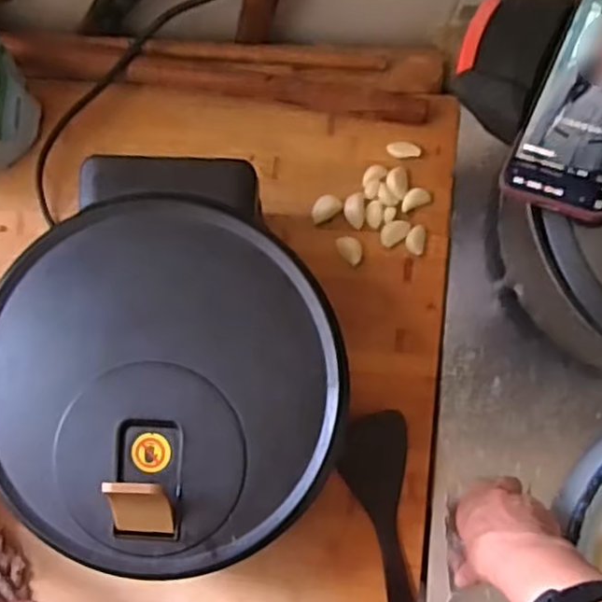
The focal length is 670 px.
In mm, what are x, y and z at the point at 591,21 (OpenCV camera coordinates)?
(196, -181, 520)

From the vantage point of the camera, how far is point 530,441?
614mm

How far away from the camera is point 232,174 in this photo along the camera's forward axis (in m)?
0.55

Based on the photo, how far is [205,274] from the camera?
0.51m

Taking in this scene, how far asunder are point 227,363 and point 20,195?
308 mm

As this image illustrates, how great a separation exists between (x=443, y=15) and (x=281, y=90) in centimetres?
15.7

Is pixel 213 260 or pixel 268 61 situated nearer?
pixel 213 260

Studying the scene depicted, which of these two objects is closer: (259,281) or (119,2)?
(259,281)

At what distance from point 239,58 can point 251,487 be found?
40.5 centimetres

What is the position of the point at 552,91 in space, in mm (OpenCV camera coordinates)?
(172, -136, 514)

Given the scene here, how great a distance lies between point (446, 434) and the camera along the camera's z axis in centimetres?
61.4

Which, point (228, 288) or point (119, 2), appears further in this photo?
point (119, 2)

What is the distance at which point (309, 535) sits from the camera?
0.60 metres

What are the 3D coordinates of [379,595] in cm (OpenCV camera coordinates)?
(7.3, 27.2, 57.4)

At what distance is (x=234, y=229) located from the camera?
1.699ft

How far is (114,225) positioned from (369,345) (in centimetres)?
25.0

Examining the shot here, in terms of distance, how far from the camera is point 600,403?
62.3 centimetres

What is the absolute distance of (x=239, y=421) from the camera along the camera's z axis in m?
0.50

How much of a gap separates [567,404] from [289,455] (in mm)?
289

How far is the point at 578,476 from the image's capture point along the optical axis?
2.001 ft

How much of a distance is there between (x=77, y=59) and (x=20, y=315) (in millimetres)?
294
